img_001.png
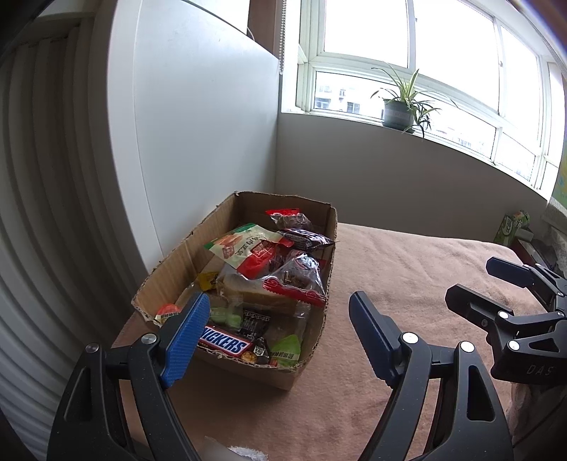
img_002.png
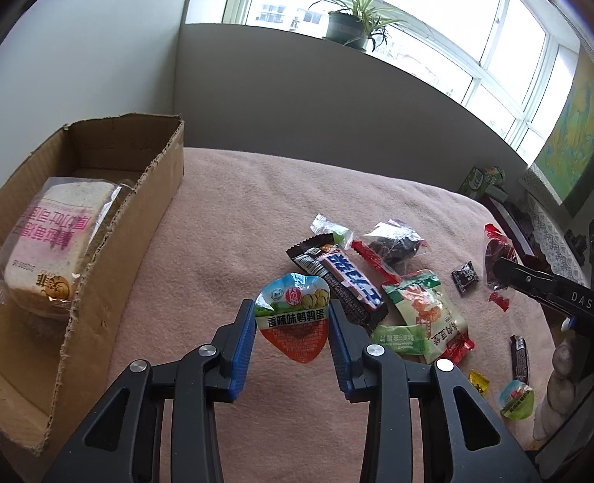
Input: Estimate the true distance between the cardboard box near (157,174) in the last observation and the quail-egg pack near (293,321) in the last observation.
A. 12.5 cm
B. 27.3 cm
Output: A
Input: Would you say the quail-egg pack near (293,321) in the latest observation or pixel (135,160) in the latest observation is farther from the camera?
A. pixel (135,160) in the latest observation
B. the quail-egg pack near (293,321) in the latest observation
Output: A
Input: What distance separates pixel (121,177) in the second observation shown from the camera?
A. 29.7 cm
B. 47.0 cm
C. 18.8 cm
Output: C
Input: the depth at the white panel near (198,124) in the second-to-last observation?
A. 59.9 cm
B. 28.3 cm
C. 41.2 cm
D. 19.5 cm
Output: B
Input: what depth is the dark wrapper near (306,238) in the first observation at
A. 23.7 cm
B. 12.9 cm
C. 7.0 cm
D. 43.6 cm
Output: A
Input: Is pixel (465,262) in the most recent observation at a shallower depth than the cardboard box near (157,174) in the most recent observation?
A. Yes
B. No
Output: B
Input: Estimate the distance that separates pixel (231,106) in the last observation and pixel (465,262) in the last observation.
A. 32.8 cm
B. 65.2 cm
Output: B
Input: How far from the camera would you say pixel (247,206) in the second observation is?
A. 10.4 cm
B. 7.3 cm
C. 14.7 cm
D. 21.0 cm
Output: D
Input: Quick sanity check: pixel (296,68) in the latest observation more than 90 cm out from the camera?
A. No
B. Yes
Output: A
